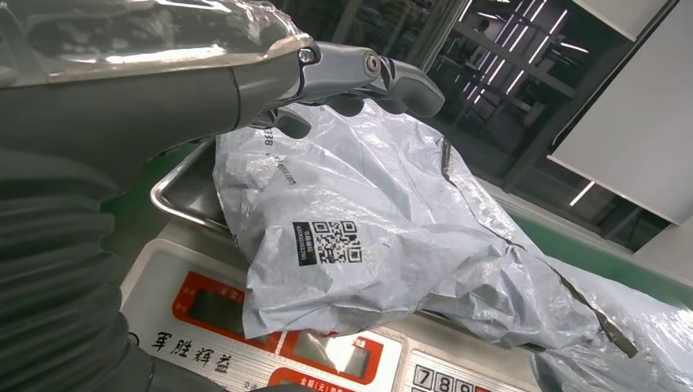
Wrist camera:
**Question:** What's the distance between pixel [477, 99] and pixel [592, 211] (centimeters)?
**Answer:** That's roughly 138.2 cm.

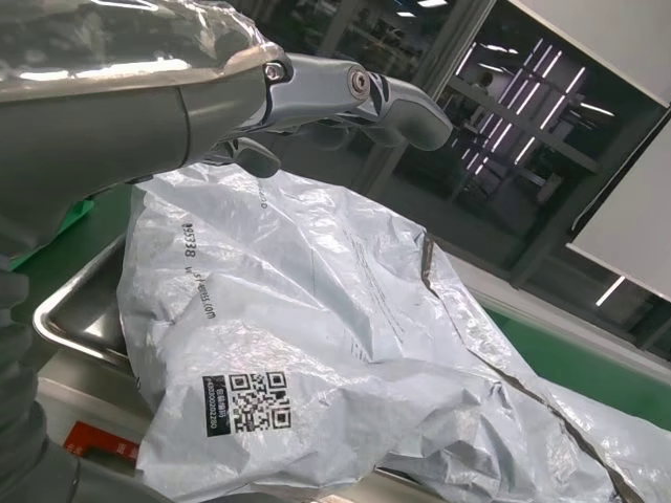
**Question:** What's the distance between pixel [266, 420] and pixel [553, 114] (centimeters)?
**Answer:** That's roughly 281.6 cm.

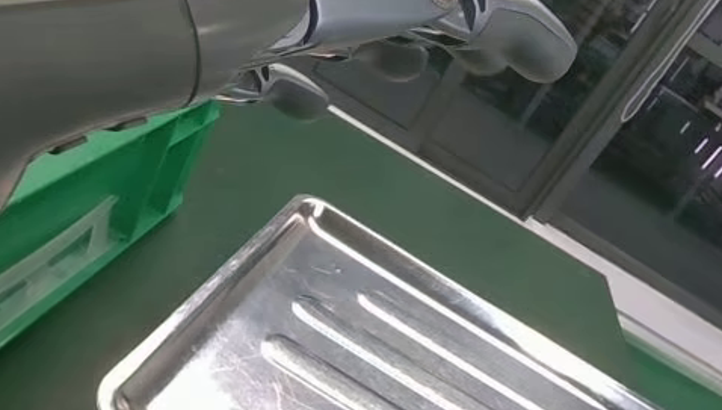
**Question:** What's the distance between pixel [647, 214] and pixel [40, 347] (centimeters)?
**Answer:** That's roughly 265.3 cm.

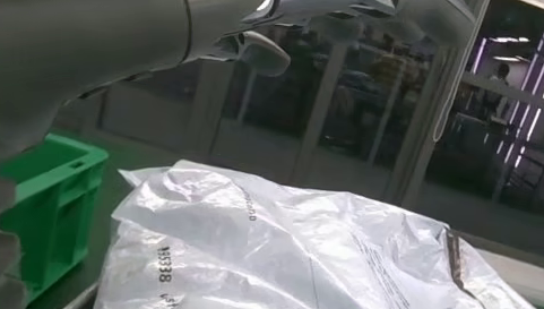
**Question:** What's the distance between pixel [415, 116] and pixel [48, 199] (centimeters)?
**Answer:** That's roughly 234.3 cm.

